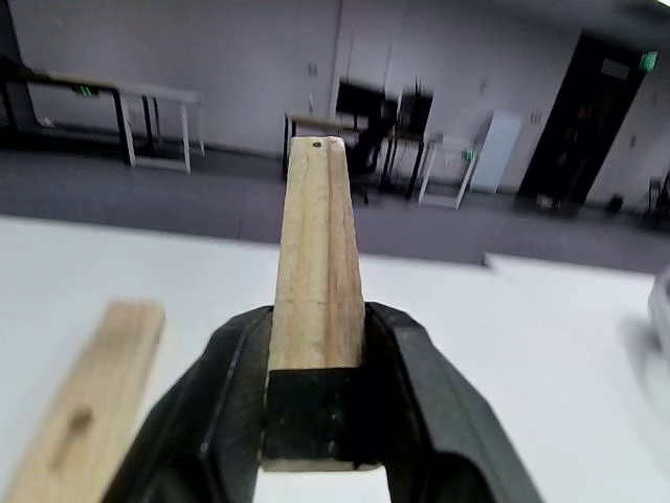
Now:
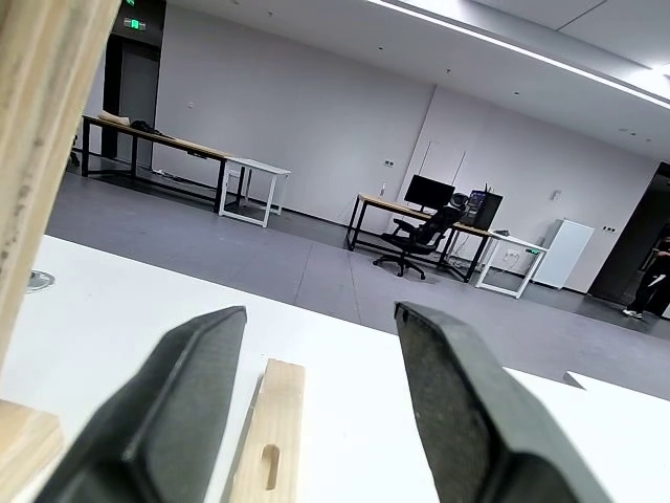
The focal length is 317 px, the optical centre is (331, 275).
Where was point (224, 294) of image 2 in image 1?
[79, 241]
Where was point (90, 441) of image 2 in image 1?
on the gripper
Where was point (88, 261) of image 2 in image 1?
out of view
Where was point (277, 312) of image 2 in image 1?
[151, 249]
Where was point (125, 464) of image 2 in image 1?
on the gripper
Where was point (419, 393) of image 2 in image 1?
on the gripper
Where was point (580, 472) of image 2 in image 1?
on the gripper
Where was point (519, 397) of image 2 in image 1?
on the gripper
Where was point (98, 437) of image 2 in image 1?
on the gripper
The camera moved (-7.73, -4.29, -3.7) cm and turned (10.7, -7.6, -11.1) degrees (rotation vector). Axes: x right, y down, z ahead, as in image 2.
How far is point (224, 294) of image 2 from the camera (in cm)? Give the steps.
Same point in image 1: (79, 241)
Lens distortion: small
Corrected for the turn = (79, 241) rotated by (-10.7, 7.6, 11.1) degrees = (149, 261)
Parallax in x = 149 - 224 = -75 px
Pixels from centre = 149 - 331 = -182 px
Depth = (focal length * move right - pixels from centre * move ahead) / parallax = (317 * (-7.73) - (-182) * (-3.7)) / (-75) = (-2450.41 - 673.4) / (-75) = -3123.81 / (-75) = 41.7 cm
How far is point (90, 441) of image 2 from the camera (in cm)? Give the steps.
Same point in image 1: it moves with the camera, so can't triangulate
Depth: about 4.9 cm
